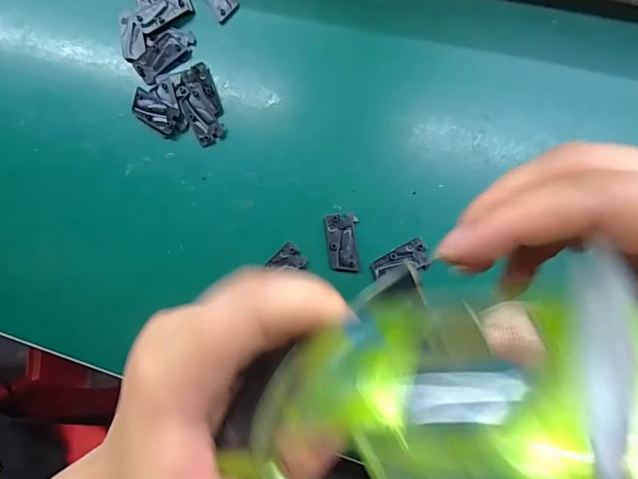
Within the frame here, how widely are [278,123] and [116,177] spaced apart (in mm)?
110

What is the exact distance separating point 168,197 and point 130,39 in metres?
0.105

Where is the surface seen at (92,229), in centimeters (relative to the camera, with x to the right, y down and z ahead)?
(-14.6, -0.7, 27.4)

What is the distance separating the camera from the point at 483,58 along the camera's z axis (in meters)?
0.263

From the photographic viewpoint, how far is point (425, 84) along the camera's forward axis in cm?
26.6

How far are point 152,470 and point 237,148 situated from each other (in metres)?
0.196

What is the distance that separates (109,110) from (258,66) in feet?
0.328

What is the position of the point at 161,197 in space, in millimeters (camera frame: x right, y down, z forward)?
(-101, -27, 273)

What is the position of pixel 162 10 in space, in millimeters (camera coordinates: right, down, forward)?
(-99, -144, 277)

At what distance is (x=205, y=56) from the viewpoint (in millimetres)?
279

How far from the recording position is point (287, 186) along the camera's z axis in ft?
0.882

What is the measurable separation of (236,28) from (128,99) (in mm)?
82

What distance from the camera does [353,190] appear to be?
0.869ft

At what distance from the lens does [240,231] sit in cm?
26.6

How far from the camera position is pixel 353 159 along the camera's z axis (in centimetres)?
26.7

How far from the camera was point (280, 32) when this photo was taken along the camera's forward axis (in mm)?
279

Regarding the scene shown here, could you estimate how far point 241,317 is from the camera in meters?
0.124

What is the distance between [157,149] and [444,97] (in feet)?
0.582
